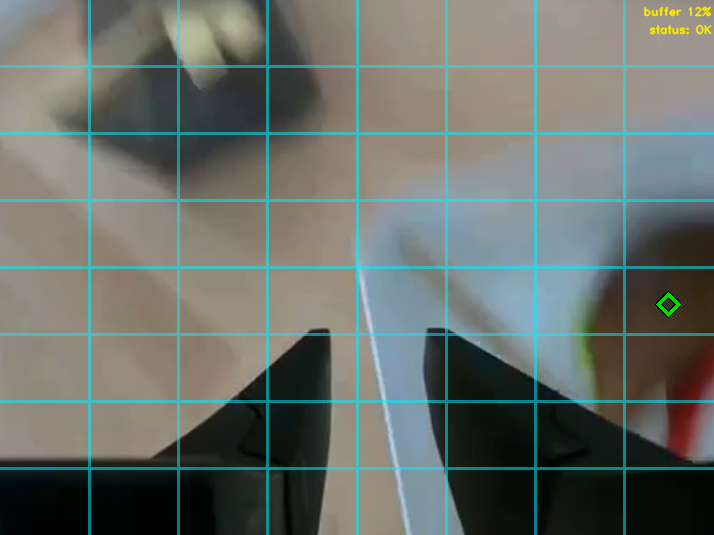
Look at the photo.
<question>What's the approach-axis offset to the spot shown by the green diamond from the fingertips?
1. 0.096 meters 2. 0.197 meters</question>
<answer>1. 0.096 meters</answer>
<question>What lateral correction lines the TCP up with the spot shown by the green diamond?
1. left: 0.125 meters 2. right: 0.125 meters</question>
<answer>2. right: 0.125 meters</answer>
